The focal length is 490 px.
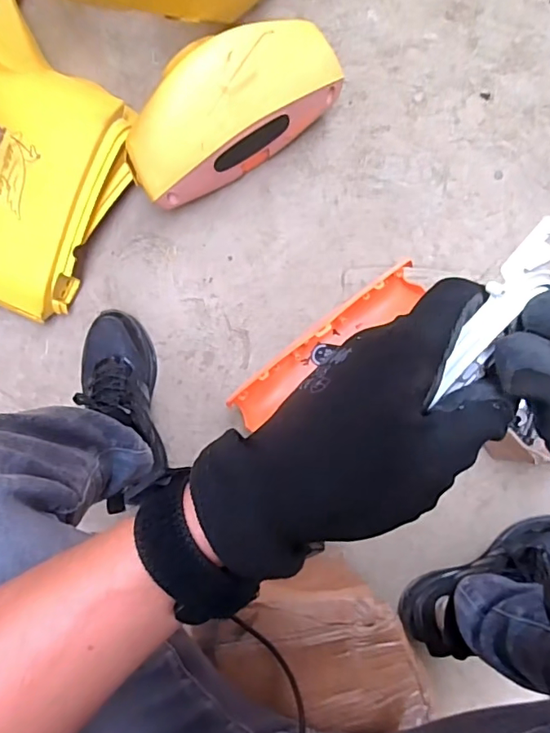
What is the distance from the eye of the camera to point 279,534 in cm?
17.6

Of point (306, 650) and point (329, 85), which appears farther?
point (329, 85)

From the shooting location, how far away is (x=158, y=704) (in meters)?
0.326

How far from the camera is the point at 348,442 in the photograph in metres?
0.179

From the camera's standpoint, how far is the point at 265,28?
1.937 ft

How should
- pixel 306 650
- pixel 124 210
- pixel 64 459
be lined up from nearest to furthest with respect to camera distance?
pixel 64 459, pixel 306 650, pixel 124 210

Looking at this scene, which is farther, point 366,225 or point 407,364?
point 366,225

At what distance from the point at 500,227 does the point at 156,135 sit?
50.2 centimetres

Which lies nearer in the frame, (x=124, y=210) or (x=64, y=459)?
(x=64, y=459)

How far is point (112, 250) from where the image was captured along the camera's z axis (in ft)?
2.402

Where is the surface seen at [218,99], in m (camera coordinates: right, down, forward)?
(-0.069, -0.325, 0.597)

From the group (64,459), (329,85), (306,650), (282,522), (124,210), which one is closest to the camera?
(282,522)

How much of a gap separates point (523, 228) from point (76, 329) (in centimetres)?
67.4

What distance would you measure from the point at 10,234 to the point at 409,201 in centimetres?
56.5

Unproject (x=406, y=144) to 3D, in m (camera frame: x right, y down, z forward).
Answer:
(0.199, -0.336, 0.742)

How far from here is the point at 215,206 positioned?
738 mm

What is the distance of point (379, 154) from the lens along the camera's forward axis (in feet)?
2.434

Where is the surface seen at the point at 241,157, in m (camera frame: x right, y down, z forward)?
(-0.046, -0.283, 0.664)

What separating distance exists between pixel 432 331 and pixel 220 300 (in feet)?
1.836

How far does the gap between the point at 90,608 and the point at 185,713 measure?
227 millimetres

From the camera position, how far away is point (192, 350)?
28.59 inches

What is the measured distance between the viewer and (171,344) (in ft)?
2.386

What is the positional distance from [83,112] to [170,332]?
32.0cm
